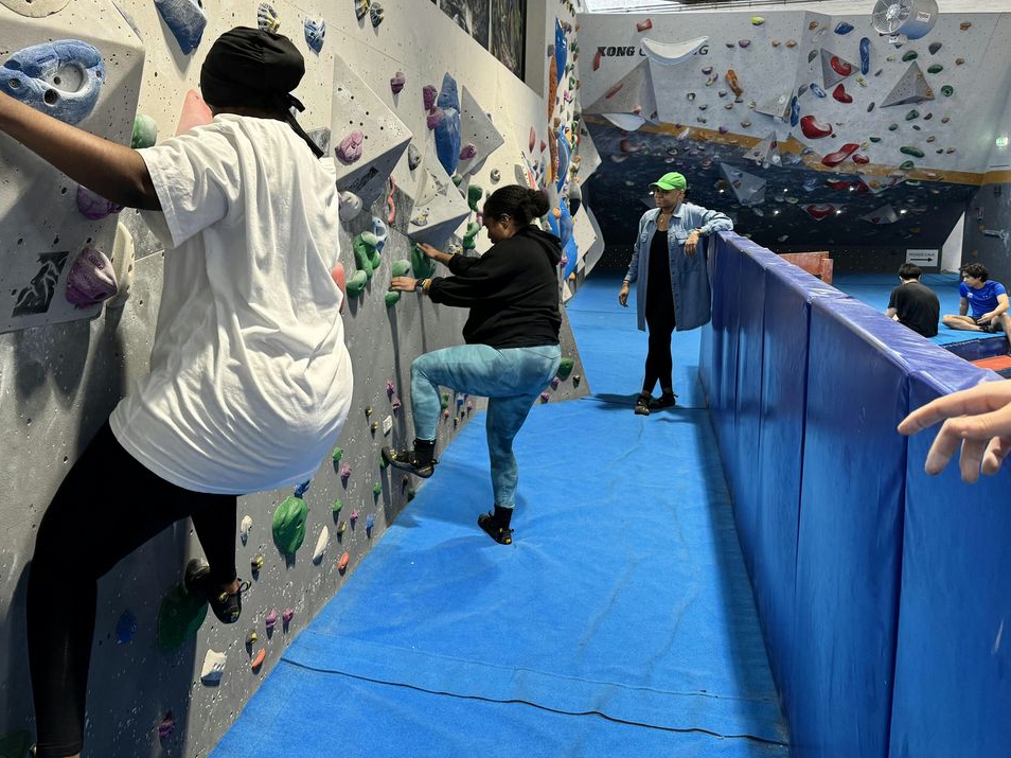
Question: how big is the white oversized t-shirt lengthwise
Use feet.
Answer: 2.5 feet

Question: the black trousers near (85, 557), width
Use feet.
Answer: 1.3 feet

